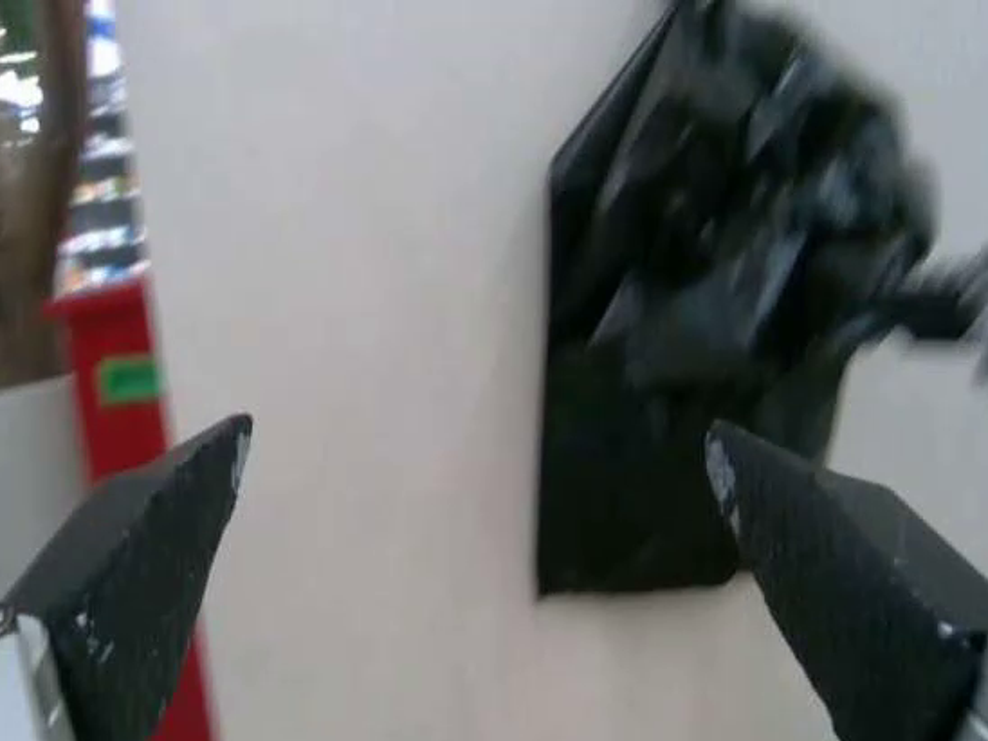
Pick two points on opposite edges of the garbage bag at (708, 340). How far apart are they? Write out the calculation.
Actual size ≈ 35.3 cm
Opposite edges: (551, 186), (823, 452)
Apparent size = √((823 - 551)² + (452 - 186)²) = 380 px
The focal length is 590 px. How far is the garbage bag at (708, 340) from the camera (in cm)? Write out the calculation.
Distance = focal length × actual size / apparent size = 590 × 35.3 / 380 = 54.8 cm
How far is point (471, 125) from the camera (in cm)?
55.1
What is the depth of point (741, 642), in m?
0.696
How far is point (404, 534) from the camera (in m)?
0.640
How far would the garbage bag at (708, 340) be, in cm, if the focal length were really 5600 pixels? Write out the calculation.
Distance = focal length × actual size / apparent size = 5600 × 35.3 / 380 = 520.2 cm
